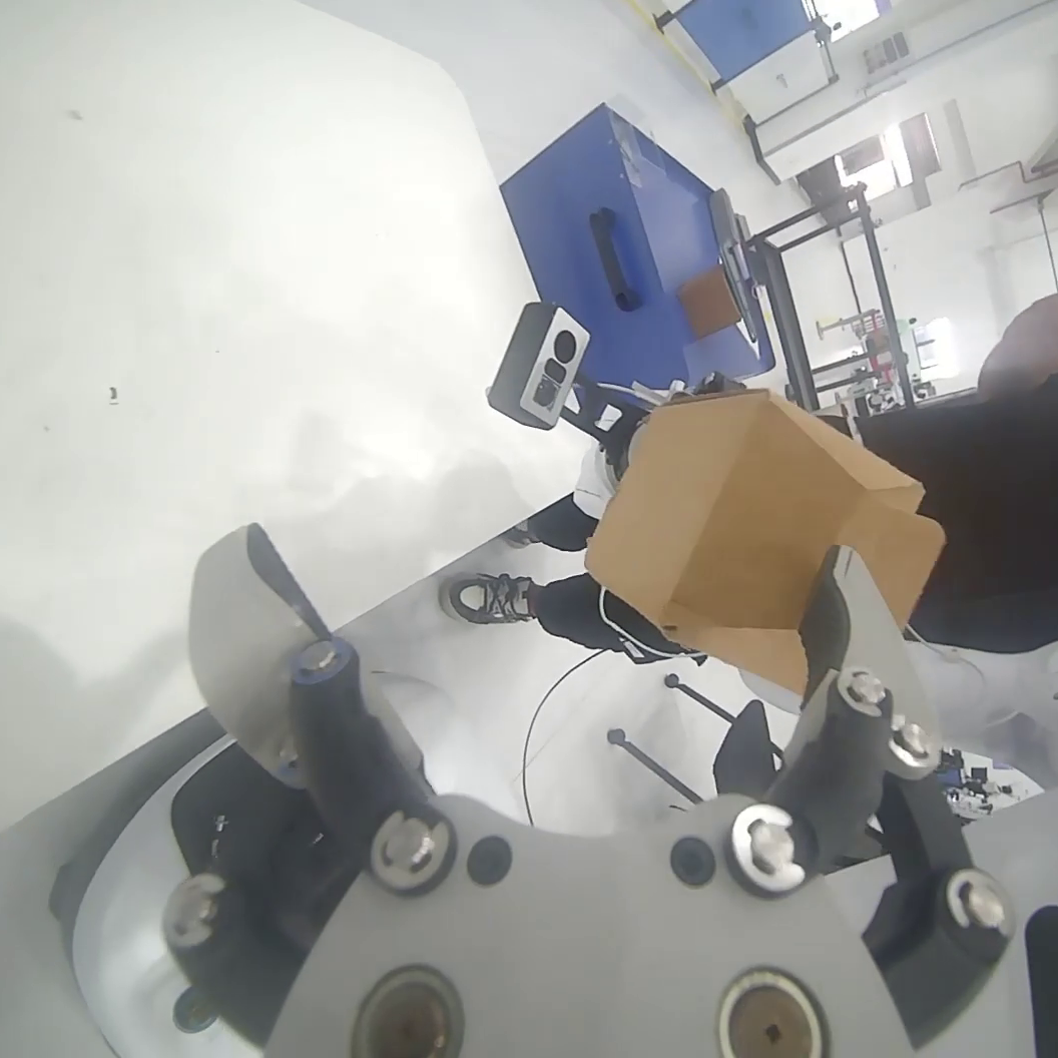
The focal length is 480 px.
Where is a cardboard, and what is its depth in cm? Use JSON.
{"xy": [707, 299], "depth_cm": 75.7}
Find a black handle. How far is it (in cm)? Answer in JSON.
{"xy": [627, 299], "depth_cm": 68.3}
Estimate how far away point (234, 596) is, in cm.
7.6
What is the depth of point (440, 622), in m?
1.226
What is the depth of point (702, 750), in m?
2.184
